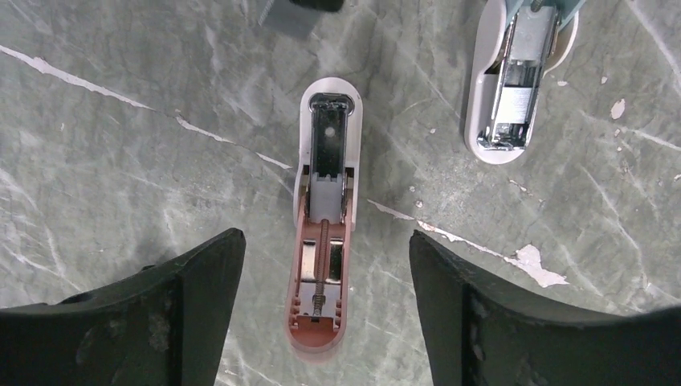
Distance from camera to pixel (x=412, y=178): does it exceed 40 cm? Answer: no
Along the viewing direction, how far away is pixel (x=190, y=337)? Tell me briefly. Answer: Estimated at 9.7 cm.
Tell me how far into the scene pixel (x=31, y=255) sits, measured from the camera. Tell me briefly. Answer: Close to 19.0 cm.
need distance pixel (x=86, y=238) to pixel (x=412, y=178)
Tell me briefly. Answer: Straight line: 17.6 cm.
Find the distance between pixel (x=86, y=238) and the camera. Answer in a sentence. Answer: The depth is 18.6 cm.
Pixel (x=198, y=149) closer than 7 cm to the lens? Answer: no
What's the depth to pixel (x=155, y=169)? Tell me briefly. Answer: Estimated at 17.1 cm.
